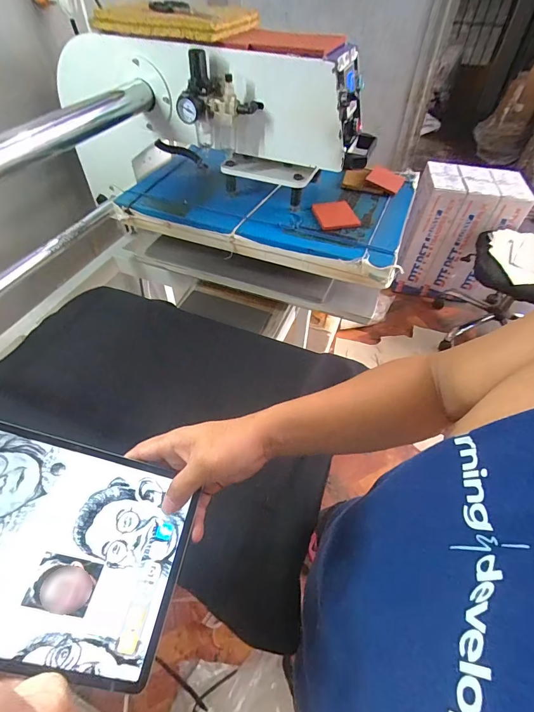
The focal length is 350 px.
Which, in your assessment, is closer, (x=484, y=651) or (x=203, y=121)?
(x=484, y=651)

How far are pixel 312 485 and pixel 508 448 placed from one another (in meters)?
0.317

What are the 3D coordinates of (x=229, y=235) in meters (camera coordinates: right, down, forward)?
(-0.075, -0.244, 0.718)

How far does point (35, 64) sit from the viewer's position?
80.3 cm

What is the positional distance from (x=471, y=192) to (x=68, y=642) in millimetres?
2124

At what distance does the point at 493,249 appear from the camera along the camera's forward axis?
5.367 feet

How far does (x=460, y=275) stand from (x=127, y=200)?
195.5cm

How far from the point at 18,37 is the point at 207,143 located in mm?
496

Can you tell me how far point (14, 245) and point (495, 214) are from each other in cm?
202.5

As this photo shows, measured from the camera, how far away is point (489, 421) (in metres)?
0.233

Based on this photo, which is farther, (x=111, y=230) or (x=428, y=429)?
(x=111, y=230)

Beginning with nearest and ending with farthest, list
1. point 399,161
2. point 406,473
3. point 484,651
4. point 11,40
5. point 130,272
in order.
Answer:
point 484,651
point 406,473
point 11,40
point 130,272
point 399,161

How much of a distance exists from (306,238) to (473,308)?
1.864 meters

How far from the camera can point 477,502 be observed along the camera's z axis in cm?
22.0

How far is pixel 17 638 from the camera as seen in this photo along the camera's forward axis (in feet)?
0.845

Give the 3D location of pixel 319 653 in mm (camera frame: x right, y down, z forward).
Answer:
(58, 328, 390)

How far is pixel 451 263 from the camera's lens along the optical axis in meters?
2.040

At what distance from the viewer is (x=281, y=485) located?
19.32 inches

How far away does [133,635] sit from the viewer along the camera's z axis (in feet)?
0.918

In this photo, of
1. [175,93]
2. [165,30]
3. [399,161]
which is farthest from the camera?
[399,161]

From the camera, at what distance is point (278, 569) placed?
45.5 centimetres

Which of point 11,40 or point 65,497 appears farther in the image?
point 11,40

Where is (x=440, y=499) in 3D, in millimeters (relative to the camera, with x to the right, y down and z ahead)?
(125, 103, 255)
